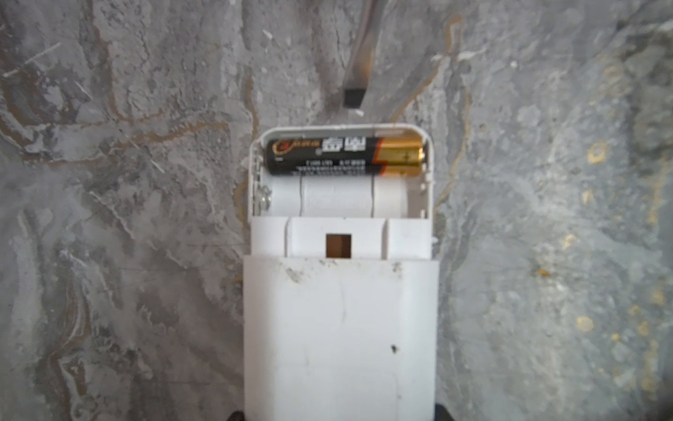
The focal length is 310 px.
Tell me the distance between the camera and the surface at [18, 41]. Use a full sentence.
Looking through the camera, the surface at [18, 41] is about 120 millimeters away.

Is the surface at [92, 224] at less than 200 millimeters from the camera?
Yes

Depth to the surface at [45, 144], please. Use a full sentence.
Relative to the camera, the surface at [45, 144] sits at a depth of 116 millimeters.

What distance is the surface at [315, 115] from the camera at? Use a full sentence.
The depth of the surface at [315, 115] is 103 millimeters.

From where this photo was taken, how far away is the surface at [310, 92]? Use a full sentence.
The surface at [310, 92] is at a depth of 104 millimeters.

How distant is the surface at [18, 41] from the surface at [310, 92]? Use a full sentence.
Taking depth into account, the surface at [310, 92] and the surface at [18, 41] are 110 millimeters apart.

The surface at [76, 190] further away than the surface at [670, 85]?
Yes

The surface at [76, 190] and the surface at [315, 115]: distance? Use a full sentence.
The distance separating the surface at [76, 190] and the surface at [315, 115] is roughly 89 millimeters.

